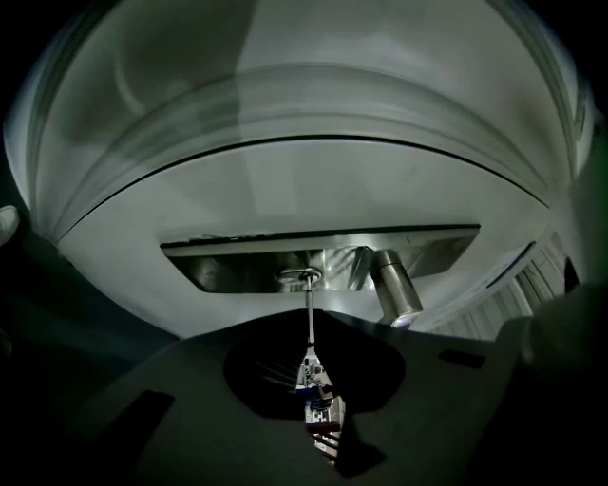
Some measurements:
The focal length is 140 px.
est. distance the spot at (332, 158) to the spot at (177, 290) (mm)	229
est. distance the spot at (245, 256) to the spot at (307, 188) (mm)	62
est. distance the spot at (407, 171) to the spot at (218, 250) (mm)	130
the spot at (218, 250) distance to camera (mm)	93
farther of the spot at (332, 158) and the spot at (245, 256)	spot at (245, 256)
closest to lens, the spot at (177, 290) or the spot at (191, 170)	spot at (191, 170)
the spot at (307, 188) depth value (mm)	74
depth at the spot at (407, 171) (mm)	66
